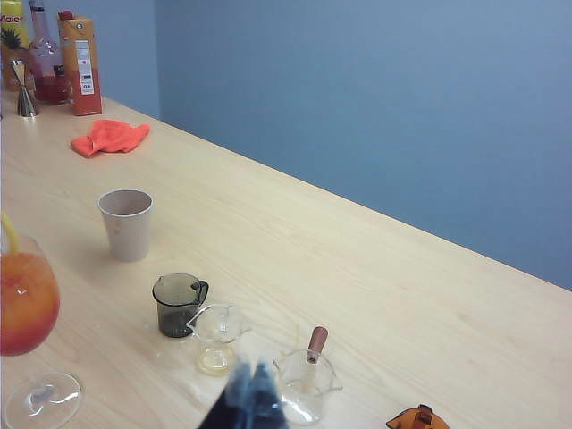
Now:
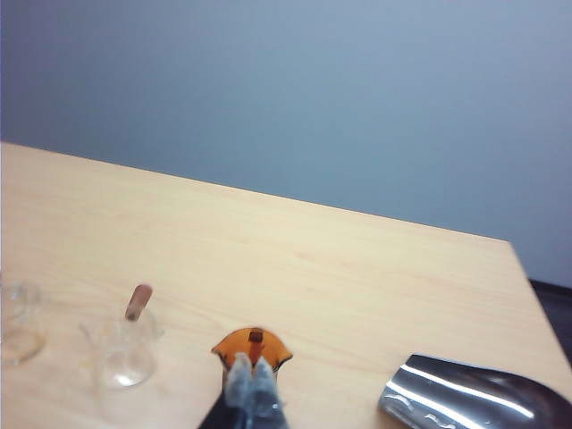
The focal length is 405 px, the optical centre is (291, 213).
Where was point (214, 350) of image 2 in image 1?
[388, 424]
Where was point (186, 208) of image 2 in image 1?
[349, 236]
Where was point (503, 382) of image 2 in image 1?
out of view
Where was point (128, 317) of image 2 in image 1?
[309, 359]
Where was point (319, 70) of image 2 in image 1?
[494, 83]
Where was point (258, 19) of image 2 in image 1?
[438, 24]
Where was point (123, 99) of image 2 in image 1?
[287, 90]
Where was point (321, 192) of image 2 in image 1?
[465, 210]
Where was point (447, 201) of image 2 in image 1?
out of view
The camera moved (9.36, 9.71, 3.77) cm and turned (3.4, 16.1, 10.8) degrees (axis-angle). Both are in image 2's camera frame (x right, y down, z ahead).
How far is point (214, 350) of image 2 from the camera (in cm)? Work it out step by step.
In image 1: (388, 424)
Lens distortion: small
Without the rotation = (388, 424) rotated by (-3.4, -16.1, -10.8) degrees = (314, 435)
Disparity in x = 314 − 214 = 100 px
Pixels from centre = 314 − 291 = 23 px
Depth = (focal length × move right − pixels from centre × move ahead) ÷ disparity = (405 × 9.36 − 23 × 3.77) ÷ 100 = (3790.8 − 86.71) ÷ 100 = 3704.09 ÷ 100 = 37.0 cm
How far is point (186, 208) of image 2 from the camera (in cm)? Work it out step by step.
In image 1: (349, 236)
Lens distortion: small
Without the rotation = (349, 236) rotated by (-3.4, -16.1, -10.8) degrees = (241, 260)
Disparity in x = 241 − 186 = 55 px
Pixels from centre = 241 − 291 = -50 px
Depth = (focal length × move right − pixels from centre × move ahead) ÷ disparity = (405 × 9.36 − (-50) × 3.77) ÷ 55 = (3790.8 − (-188.5)) ÷ 55 = 3979.3 ÷ 55 = 72.4 cm
